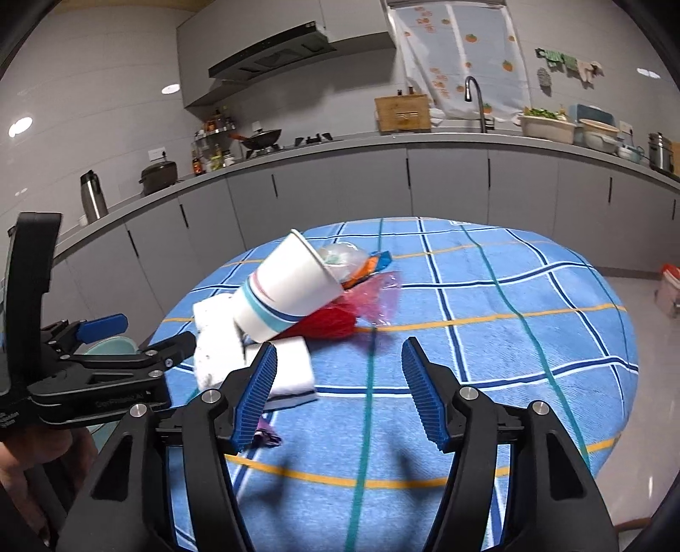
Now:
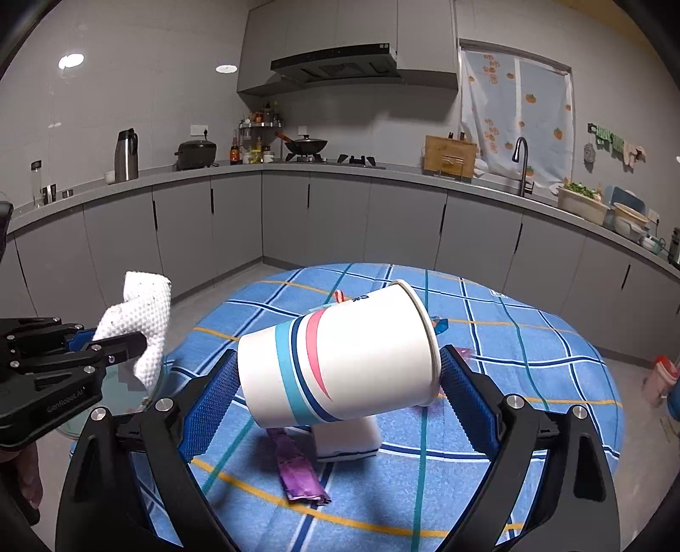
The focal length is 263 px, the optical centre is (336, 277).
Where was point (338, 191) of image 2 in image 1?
[302, 173]
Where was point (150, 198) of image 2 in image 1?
[124, 229]
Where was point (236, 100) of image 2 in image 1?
[186, 116]
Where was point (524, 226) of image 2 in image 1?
[492, 160]
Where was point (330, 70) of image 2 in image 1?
[267, 62]
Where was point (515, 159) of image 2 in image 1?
[468, 99]
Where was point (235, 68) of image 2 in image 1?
[177, 86]
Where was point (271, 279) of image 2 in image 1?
[230, 262]
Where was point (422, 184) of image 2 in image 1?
[380, 144]
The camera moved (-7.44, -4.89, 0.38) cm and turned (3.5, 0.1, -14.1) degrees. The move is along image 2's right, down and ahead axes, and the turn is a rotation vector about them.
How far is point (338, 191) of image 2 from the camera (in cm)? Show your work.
Same point in image 1: (302, 173)
Lens distortion: too large to triangulate
Depth by eye ≈ 149.4 cm
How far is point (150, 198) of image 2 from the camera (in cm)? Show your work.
Same point in image 1: (124, 229)
Lens distortion: too large to triangulate
Depth by eye ≈ 101.9 cm
